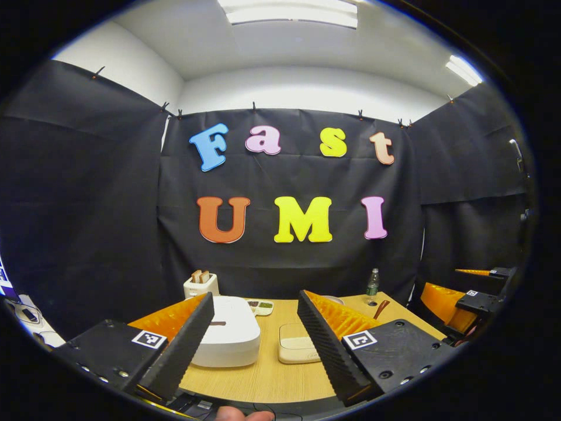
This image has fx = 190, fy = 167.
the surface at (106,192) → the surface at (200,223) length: 0.576 meters
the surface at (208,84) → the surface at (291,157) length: 1.552 meters
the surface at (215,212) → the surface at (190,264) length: 0.387 meters
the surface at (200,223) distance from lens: 1.003 meters
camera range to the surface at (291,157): 1.067 meters
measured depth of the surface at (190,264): 0.957 meters
